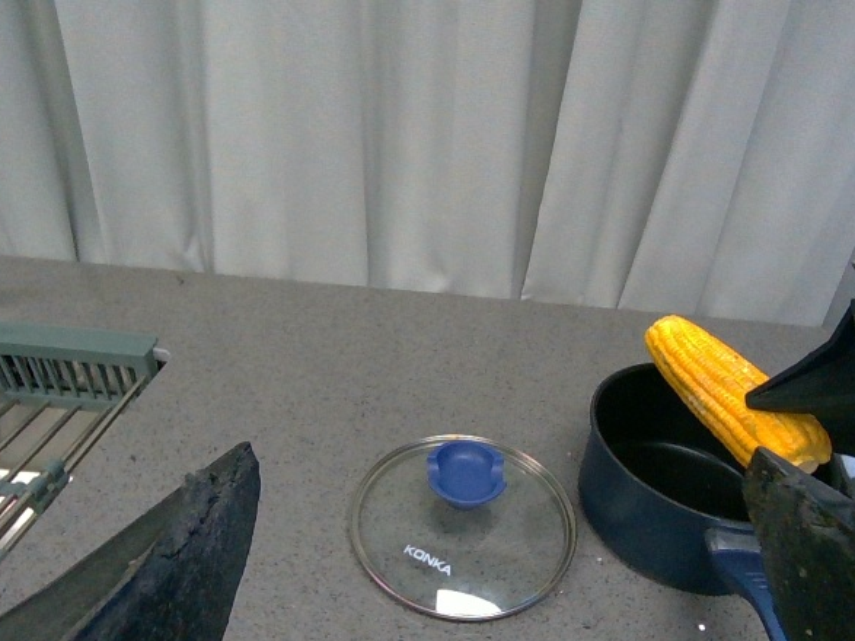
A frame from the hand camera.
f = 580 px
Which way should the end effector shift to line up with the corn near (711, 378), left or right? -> right
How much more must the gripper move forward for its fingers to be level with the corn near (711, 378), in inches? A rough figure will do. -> 8 inches
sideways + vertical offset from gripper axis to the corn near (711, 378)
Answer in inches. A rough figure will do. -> right 6 inches, down 4 inches
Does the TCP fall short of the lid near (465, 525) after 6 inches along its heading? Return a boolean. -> true
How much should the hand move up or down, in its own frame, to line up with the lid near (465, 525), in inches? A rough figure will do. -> down 10 inches
